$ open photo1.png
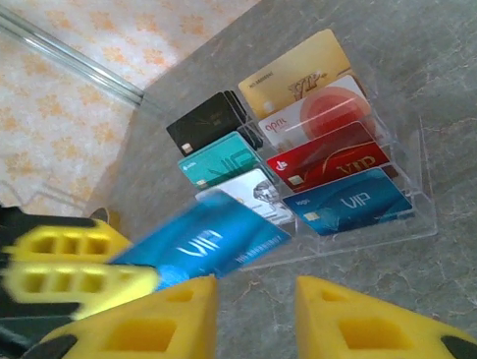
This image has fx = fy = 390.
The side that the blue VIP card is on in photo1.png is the right.
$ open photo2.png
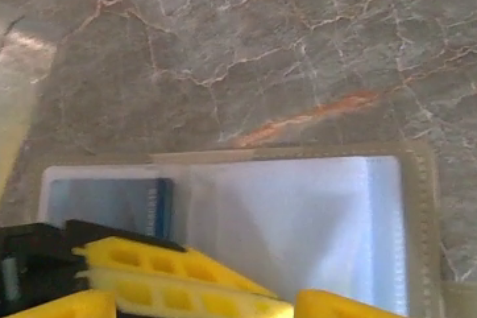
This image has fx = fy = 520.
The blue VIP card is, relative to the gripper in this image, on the left.
